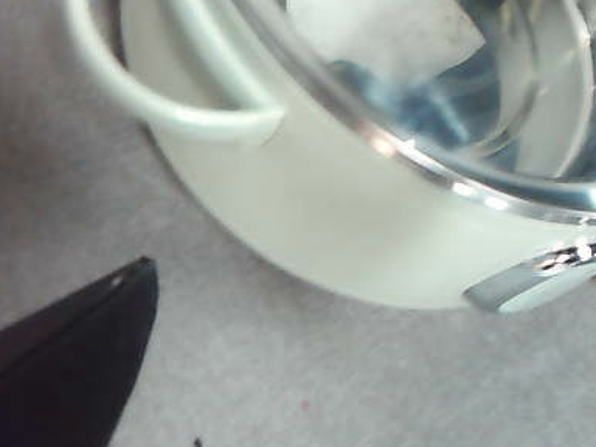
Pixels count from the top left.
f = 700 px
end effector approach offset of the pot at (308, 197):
0.09m
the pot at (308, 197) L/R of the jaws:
left
